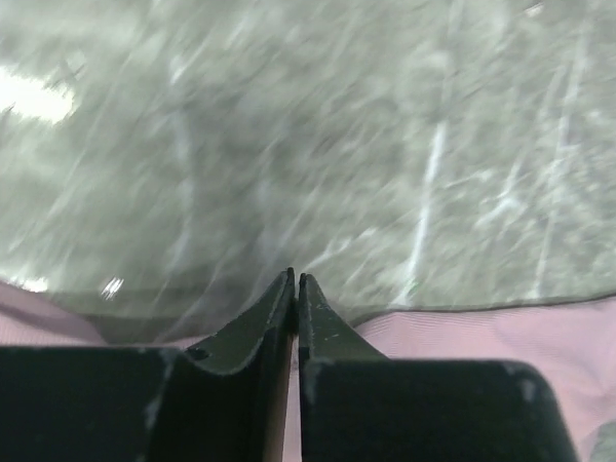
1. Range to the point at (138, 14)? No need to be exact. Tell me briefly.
Roughly 142 mm.
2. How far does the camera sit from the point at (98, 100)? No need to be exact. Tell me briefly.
Approximately 143 mm.
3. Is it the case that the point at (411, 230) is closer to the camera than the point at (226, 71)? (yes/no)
No
